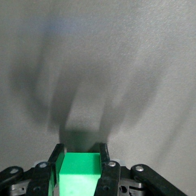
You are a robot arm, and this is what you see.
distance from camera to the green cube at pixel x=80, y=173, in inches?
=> Approximately 4.7 inches
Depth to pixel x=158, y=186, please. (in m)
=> Approximately 0.092 metres
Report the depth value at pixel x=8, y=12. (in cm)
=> Approximately 13.5 centimetres
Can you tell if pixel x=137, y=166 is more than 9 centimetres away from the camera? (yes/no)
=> Yes
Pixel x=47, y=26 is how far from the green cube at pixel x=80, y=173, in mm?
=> Approximately 126 millimetres
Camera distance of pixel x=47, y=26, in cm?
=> Approximately 13.8 centimetres
